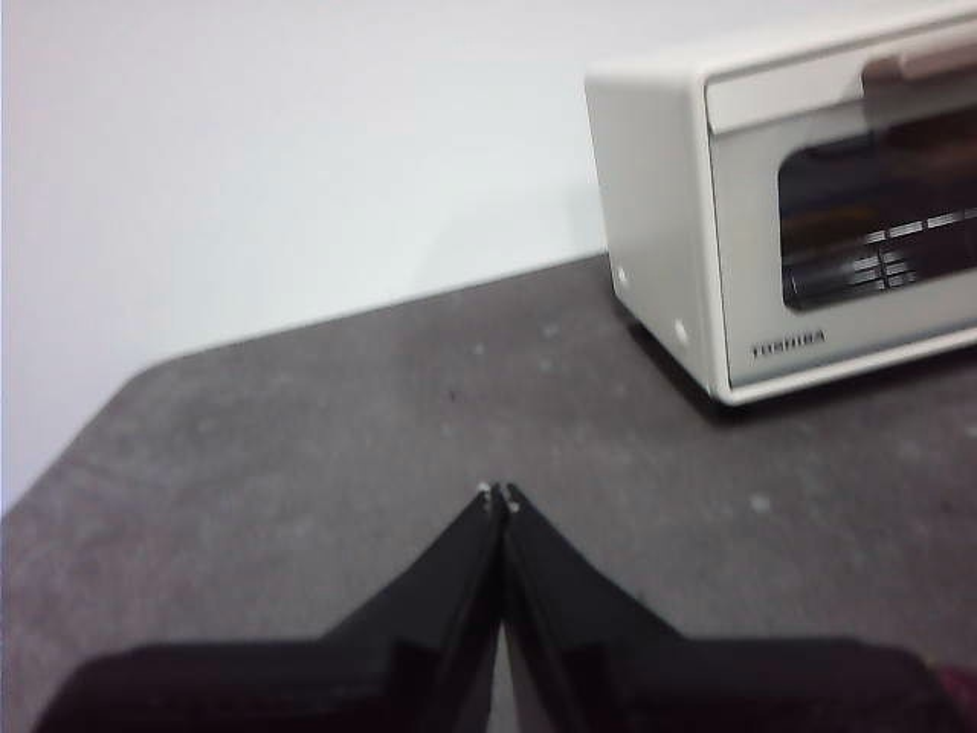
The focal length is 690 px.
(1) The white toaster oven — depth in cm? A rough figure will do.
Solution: 35 centimetres
